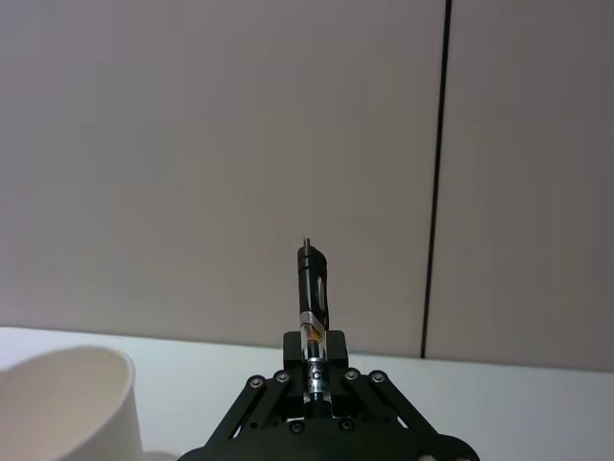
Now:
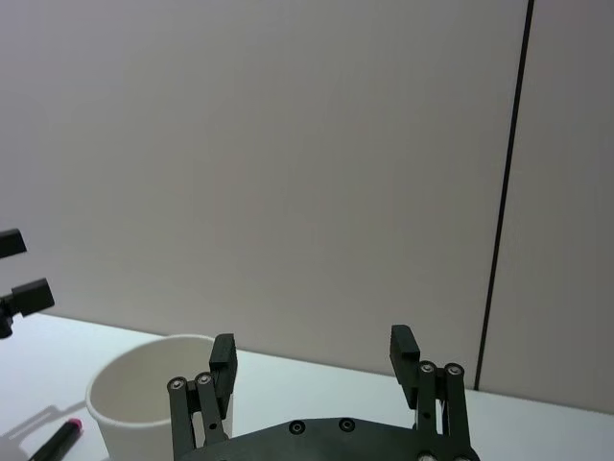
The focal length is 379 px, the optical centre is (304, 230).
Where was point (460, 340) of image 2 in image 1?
[405, 309]
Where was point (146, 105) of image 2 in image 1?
[21, 65]
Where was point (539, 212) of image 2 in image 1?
[478, 166]
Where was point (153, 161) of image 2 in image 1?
[43, 135]
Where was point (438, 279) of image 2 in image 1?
[378, 247]
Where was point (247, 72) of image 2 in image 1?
[137, 19]
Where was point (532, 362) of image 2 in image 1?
[479, 324]
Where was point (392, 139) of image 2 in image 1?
[314, 92]
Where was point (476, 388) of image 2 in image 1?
[423, 356]
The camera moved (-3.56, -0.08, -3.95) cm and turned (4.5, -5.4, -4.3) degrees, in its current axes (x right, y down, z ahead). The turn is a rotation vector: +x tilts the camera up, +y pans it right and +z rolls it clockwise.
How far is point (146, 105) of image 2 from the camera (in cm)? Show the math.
In image 1: (21, 65)
Lens distortion: small
Corrected for the turn = (21, 65) rotated by (-4.5, 5.4, 4.3) degrees = (91, 90)
Parallax in x = 91 - 146 = -55 px
Pixels from centre = 91 - 304 = -213 px
Depth = (focal length * move right - pixels from centre * move ahead) / parallax = (379 * (-3.56) - (-213) * (-3.95)) / (-55) = (-1349.24 - 841.35) / (-55) = -2190.59 / (-55) = 39.8 cm
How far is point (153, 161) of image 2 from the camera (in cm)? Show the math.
In image 1: (43, 135)
Lens distortion: small
Corrected for the turn = (43, 135) rotated by (-4.5, 5.4, 4.3) degrees = (103, 154)
Parallax in x = 103 - 153 = -50 px
Pixels from centre = 103 - 304 = -201 px
Depth = (focal length * move right - pixels from centre * move ahead) / parallax = (379 * (-3.56) - (-201) * (-3.95)) / (-50) = (-1349.24 - 793.95) / (-50) = -2143.19 / (-50) = 42.9 cm
